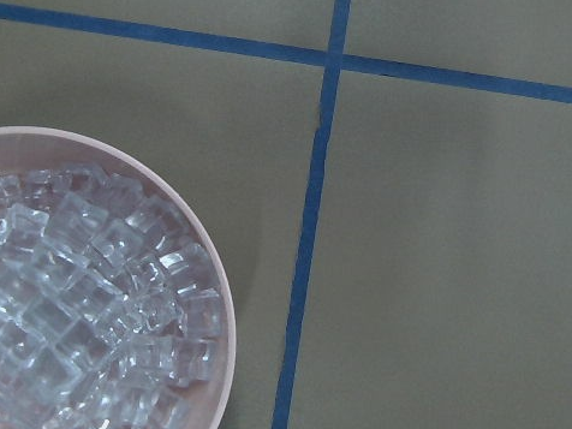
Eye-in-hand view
please estimate depth for the spot at [24, 321]
In cm, please.
about 30.1 cm

Distance from the spot at [179, 171] to the spot at [364, 296] (cm)?
about 14.4 cm

How far is the spot at [500, 5] from where the picture was taken (cm)?
about 35.4 cm

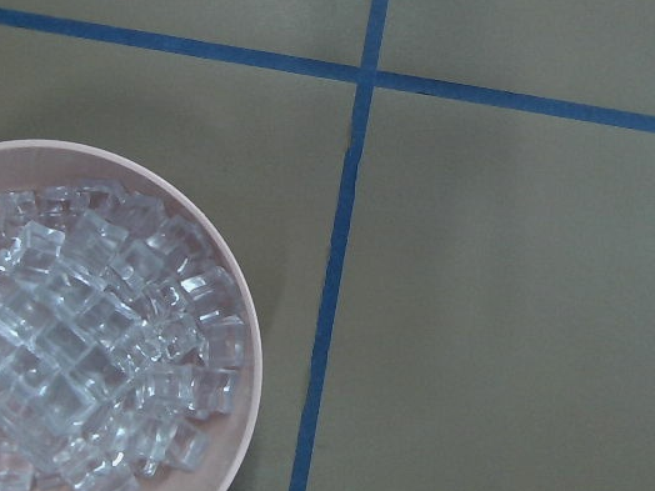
please estimate depth for the spot at [20, 9]
In cm, please.
about 34.5 cm

Distance from the spot at [264, 219] to the spot at [518, 125] (cm)?
about 16.6 cm

How far is the spot at [133, 349] from where the picture was taken (cm)?
about 29.5 cm

